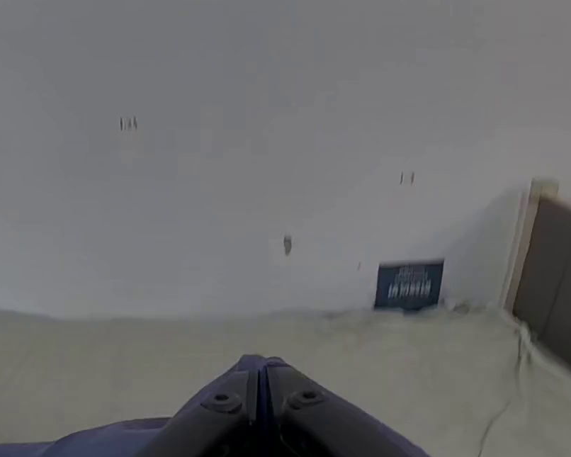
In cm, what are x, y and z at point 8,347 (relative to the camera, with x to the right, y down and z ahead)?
(-62.7, 28.4, 75.4)

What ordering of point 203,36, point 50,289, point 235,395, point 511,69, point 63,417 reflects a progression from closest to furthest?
point 235,395, point 63,417, point 203,36, point 511,69, point 50,289

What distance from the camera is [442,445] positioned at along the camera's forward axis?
0.559 m

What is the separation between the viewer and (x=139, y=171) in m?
0.823

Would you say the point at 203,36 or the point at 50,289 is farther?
the point at 50,289

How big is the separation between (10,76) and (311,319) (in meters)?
0.889

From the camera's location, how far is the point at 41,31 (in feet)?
2.250

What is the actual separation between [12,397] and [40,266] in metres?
0.357

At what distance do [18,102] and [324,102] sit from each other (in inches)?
26.79

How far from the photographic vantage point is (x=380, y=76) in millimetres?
803

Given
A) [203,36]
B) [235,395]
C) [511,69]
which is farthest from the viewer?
[511,69]

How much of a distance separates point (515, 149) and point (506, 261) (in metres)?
0.307

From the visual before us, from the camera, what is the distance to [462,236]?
962 millimetres

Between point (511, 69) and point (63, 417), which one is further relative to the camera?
point (511, 69)

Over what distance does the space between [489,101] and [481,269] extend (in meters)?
0.439

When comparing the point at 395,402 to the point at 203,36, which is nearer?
the point at 395,402

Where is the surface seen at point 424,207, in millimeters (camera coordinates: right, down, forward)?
(331, -47, 923)

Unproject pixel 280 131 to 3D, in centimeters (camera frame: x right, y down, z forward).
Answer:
(-1.1, -20.3, 82.6)

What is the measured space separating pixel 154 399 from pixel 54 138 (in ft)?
1.919

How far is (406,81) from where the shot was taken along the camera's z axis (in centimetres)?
81.2

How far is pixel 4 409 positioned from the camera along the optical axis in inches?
22.86

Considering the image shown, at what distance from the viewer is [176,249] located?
0.893 metres

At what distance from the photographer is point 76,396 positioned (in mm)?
652
